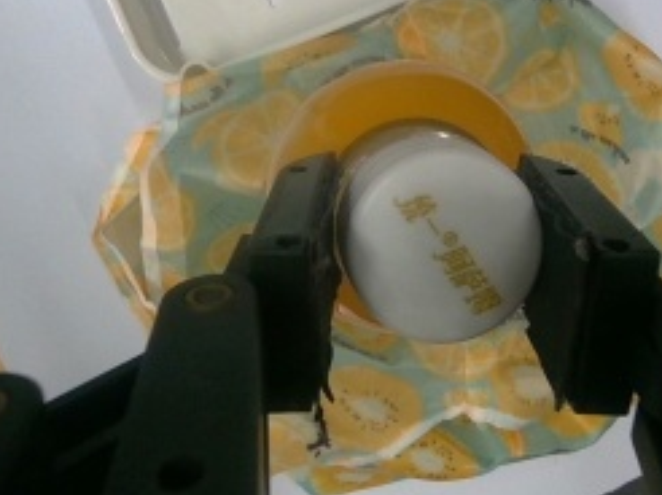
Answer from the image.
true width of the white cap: 3.1 cm
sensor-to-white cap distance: 8.8 cm
